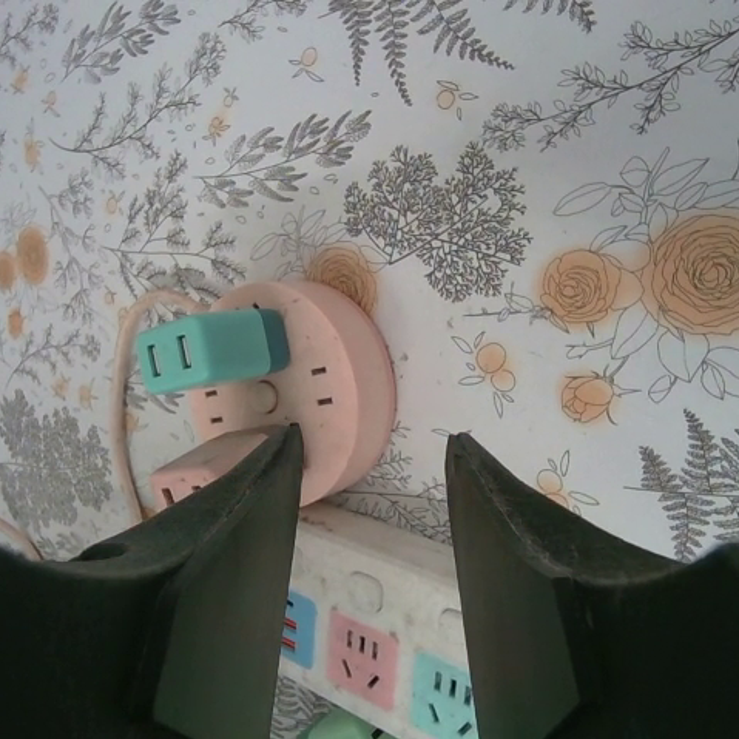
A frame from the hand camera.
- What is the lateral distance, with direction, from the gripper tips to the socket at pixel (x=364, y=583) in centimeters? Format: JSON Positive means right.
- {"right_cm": -0.4}
